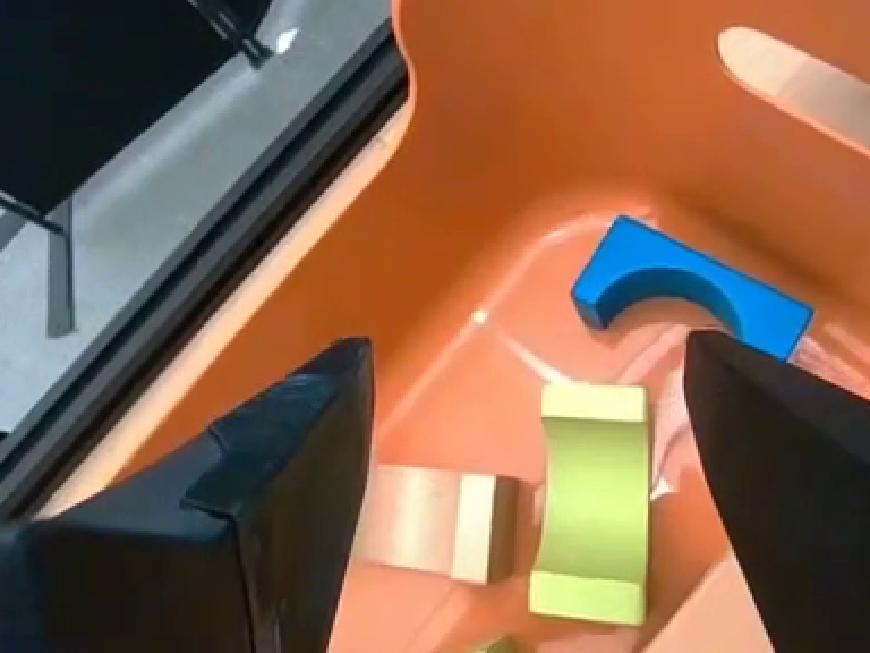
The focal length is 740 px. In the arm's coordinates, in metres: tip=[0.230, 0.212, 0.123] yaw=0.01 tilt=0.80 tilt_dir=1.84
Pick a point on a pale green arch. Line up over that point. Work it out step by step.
Pale green arch: at (596, 506)
Going straight down, the gripper lands at: (593, 471)
Offset right in the image ≈ 0.001 m
Offset up in the image ≈ -0.009 m
Image right, in the arm's axes = (cos(yaw), sin(yaw)) = (cos(0.01), sin(0.01)) = (1.000, 0.010)
Image up, in the arm's axes = (-sin(yaw), cos(yaw)) = (-0.010, 1.000)
Move = offset right × image right + offset up × image up = 0.001 × (1.000, 0.010) + (-0.009) × (-0.010, 1.000) = (0.001, -0.009) m
Goal = tip + move = (0.230, 0.212) + (0.001, -0.009) = (0.231, 0.203) m
Distance to move = √(0.001² + (-0.009)²) = 0.009 m
Lined up before the move (within 0.02 m)? 0.009 < 0.02, so yes
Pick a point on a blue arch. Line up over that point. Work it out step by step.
Blue arch: at (689, 291)
Going straight down, the gripper lands at: (593, 471)
Offset right in the image ≈ 0.033 m
Offset up in the image ≈ 0.051 m
Image right, in the arm's axes = (cos(yaw), sin(yaw)) = (cos(0.01), sin(0.01)) = (1.000, 0.010)
Image up, in the arm's axes = (-sin(yaw), cos(yaw)) = (-0.010, 1.000)
Move = offset right × image right + offset up × image up = 0.033 × (1.000, 0.010) + 0.051 × (-0.010, 1.000) = (0.032, 0.051) m
Goal = tip + move = (0.230, 0.212) + (0.032, 0.051) = (0.262, 0.263) m
Distance to move = √(0.032² + 0.051²) = 0.060 m
Lined up before the move (within 0.02 m)? 0.060 ≥ 0.02, so no
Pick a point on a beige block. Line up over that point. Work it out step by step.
Beige block: at (438, 518)
Going straight down, the gripper lands at: (593, 471)
Offset right in the image ≈ -0.044 m
Offset up in the image ≈ -0.012 m
Image right, in the arm's axes = (cos(yaw), sin(yaw)) = (cos(0.01), sin(0.01)) = (1.000, 0.010)
Image up, in the arm's axes = (-sin(yaw), cos(yaw)) = (-0.010, 1.000)
Move = offset right × image right + offset up × image up = -0.044 × (1.000, 0.010) + (-0.012) × (-0.010, 1.000) = (-0.044, -0.012) m
Goal = tip + move = (0.230, 0.212) + (-0.044, -0.012) = (0.186, 0.200) m
Distance to move = √((-0.044)² + (-0.012)²) = 0.046 m
Lined up before the move (within 0.02 m)? 0.046 ≥ 0.02, so no
